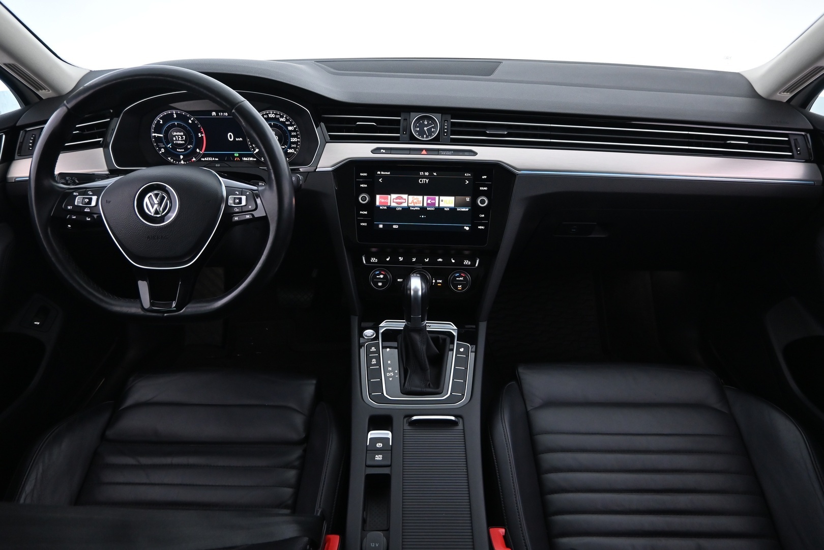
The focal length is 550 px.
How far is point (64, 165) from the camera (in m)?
0.91
